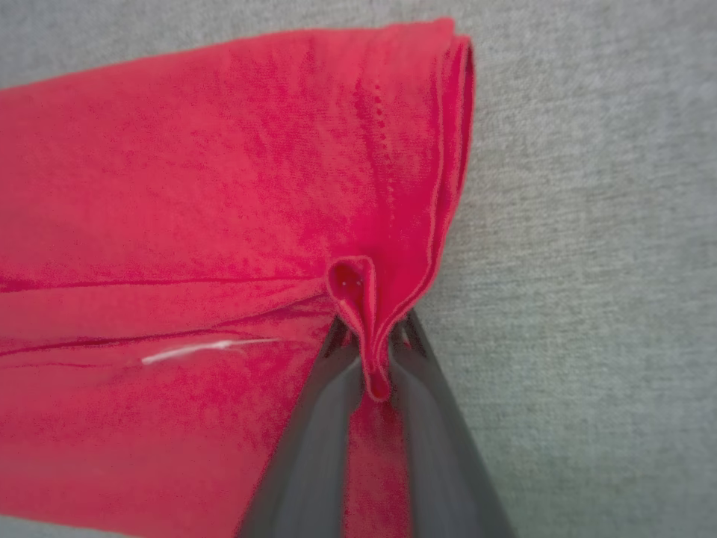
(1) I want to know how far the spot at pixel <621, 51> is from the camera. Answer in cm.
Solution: ~8.0 centimetres.
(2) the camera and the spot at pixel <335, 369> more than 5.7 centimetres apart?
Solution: Yes.
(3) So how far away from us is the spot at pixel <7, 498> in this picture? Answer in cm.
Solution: ~13.1 centimetres.
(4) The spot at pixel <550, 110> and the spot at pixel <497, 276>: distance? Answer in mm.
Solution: ~41 millimetres.
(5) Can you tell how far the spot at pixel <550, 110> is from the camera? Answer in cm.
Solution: ~8.3 centimetres.
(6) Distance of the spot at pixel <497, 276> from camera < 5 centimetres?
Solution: No.
